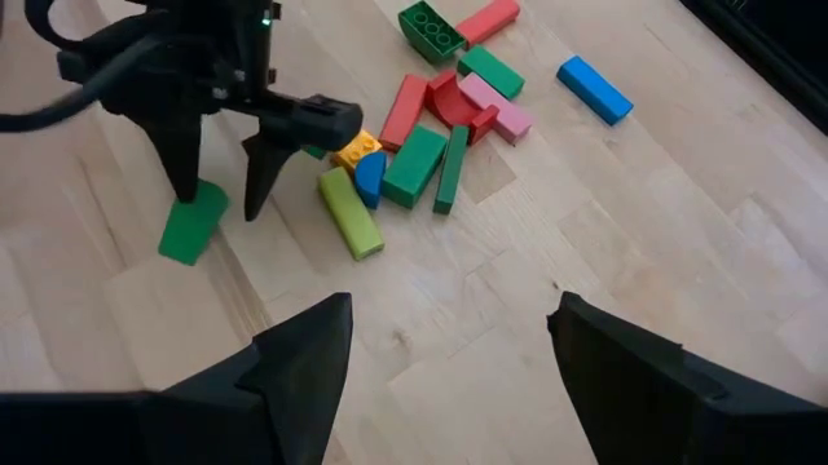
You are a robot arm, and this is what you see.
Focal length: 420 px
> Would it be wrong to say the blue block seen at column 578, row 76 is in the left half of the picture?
Yes
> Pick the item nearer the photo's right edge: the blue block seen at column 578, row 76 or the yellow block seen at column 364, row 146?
The blue block
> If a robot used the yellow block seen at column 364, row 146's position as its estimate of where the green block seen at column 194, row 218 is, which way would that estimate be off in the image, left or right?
Right
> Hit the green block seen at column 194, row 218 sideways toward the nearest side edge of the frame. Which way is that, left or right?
Left
